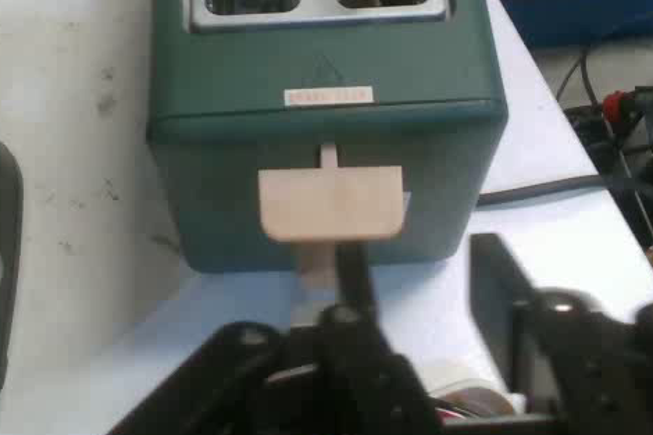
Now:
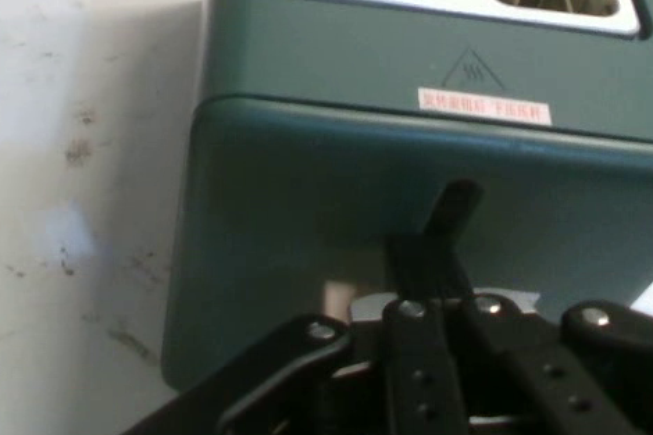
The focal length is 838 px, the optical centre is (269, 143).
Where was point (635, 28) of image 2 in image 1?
[443, 9]
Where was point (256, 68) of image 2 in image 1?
[178, 95]
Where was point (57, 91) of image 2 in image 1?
[82, 55]
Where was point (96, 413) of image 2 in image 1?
[149, 294]
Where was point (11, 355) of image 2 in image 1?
[85, 263]
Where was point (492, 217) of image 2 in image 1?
[354, 158]
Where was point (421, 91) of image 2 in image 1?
[286, 92]
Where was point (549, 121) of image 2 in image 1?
[372, 99]
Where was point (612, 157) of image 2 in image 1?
[415, 116]
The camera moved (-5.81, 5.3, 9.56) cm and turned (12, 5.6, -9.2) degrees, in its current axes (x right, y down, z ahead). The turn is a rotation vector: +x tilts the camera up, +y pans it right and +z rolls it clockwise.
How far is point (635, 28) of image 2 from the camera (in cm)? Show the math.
In image 1: (443, 9)
Lens distortion: small
Corrected for the turn = (443, 9) rotated by (-12, -5.6, 9.2) degrees = (363, 208)
Parallax in x = 363 - 635 = -272 px
Pixels from centre = 363 - 269 = 94 px
Depth = (focal length · move right - pixels from centre · move ahead) / parallax = (838 · (-5.81) - 94 · 9.56) / (-272) = (-4868.78 - 898.64) / (-272) = -5767.42 / (-272) = 21.2 cm
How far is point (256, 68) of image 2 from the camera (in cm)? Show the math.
In image 1: (178, 95)
Lens distortion: small
Corrected for the turn = (178, 95) rotated by (-12, -5.6, 9.2) degrees = (88, 250)
Parallax in y = 250 - 68 = 182 px
Pixels from centre = 250 - 143 = 107 px
Depth = (focal length · move down - pixels from centre · move ahead) / parallax = (838 · 5.3 - 107 · 9.56) / 182 = (4441.4 - 1022.92) / 182 = 3418.48 / 182 = 18.8 cm
